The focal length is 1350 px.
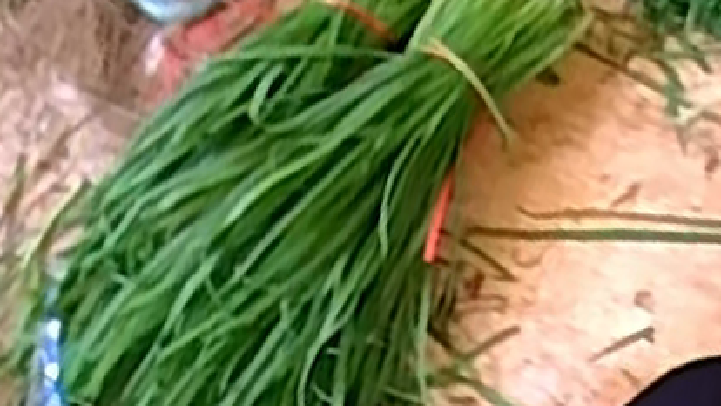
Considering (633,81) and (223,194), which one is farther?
(633,81)

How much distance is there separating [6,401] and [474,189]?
1.180ft

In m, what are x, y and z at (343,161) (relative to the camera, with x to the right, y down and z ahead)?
(-0.011, -0.029, 0.935)

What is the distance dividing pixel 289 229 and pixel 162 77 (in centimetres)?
23.6

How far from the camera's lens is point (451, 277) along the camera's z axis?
94.9 centimetres

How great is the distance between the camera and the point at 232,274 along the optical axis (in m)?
0.893

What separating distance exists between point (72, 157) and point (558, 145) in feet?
1.208

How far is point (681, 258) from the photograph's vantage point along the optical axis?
0.935 meters

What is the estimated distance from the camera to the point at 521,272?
3.110 ft

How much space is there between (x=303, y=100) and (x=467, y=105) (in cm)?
11.8

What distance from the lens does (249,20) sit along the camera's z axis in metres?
1.081

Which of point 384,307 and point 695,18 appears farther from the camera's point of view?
point 695,18

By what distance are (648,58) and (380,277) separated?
289 mm

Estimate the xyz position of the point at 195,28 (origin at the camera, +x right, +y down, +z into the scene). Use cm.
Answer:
(-13.2, -14.1, 109.9)

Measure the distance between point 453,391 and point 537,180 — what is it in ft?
0.595

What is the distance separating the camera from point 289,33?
0.983 meters

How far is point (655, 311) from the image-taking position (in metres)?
0.917

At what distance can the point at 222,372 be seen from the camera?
869mm

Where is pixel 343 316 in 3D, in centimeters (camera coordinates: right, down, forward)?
(-1.1, 7.5, 89.0)

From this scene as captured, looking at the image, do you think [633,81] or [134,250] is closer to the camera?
[134,250]

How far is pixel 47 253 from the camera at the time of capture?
3.257 ft
